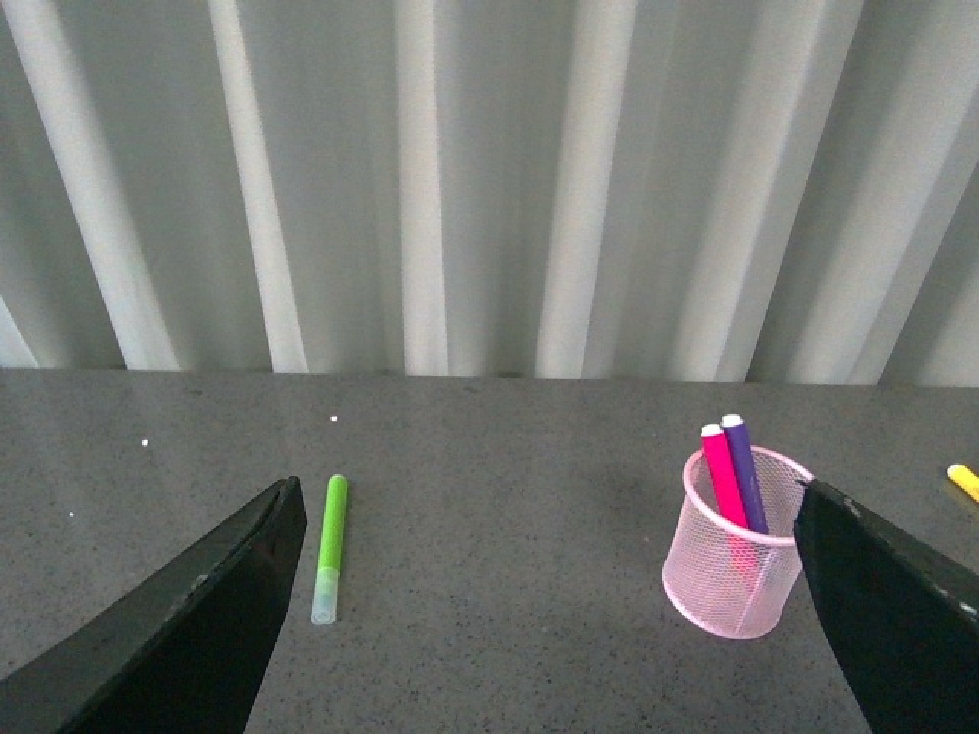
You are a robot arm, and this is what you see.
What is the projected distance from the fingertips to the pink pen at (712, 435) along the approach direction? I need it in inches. 8.9 in
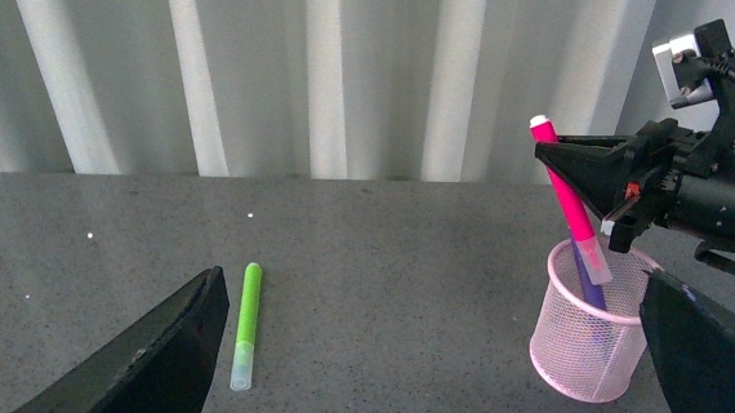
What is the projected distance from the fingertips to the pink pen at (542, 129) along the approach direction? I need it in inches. 8.6 in
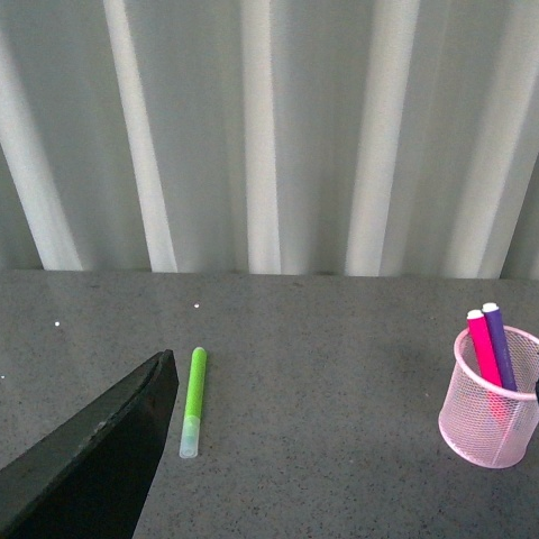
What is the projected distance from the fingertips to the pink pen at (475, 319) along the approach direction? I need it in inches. 8.9 in
